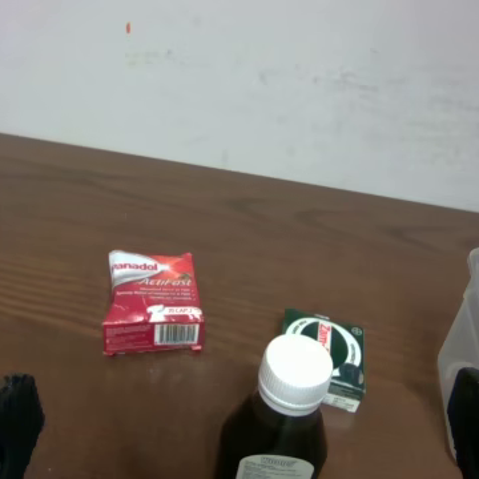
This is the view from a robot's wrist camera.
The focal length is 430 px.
Q1. Suppose someone pokes the green Zam-Buk box near (339, 337) so it slides right in the picture; does it go away from the centre or toward the centre of the frame?
A1. away from the centre

Q2. Compared with panning left, does panning the camera right carry less or more chance of the green Zam-Buk box near (339, 337) blocking the middle of the view?
A2. more

